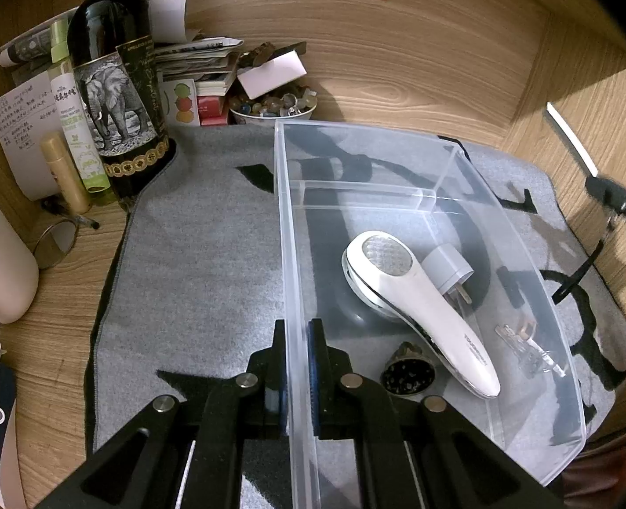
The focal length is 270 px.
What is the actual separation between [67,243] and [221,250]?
7.23 inches

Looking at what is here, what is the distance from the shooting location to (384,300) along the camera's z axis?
158 mm

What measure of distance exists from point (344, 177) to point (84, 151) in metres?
0.253

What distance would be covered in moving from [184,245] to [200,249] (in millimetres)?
15

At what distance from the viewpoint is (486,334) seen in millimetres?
173

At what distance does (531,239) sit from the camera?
0.865 ft

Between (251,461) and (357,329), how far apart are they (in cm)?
10.7

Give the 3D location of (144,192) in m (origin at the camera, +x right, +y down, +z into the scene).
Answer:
(-0.144, -0.054, 0.196)

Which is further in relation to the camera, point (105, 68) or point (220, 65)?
point (220, 65)

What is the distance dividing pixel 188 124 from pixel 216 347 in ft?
0.745

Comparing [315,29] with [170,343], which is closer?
[170,343]

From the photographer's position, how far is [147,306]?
6.40 inches

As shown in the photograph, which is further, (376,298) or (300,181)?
(300,181)

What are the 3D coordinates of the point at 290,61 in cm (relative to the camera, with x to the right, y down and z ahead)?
(-2.2, -21.4, 24.3)

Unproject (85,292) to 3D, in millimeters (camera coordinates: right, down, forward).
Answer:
(-193, 31, 168)

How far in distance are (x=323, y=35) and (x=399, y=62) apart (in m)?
0.119

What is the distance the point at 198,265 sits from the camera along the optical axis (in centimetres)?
18.8

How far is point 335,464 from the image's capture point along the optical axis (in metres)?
0.118

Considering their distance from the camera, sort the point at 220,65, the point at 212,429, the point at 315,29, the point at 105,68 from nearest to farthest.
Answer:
the point at 212,429 → the point at 105,68 → the point at 220,65 → the point at 315,29

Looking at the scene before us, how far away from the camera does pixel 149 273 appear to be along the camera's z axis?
0.178 meters

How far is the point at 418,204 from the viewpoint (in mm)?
246

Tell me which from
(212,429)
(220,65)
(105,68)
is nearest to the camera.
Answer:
(212,429)

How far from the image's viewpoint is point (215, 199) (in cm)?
22.8
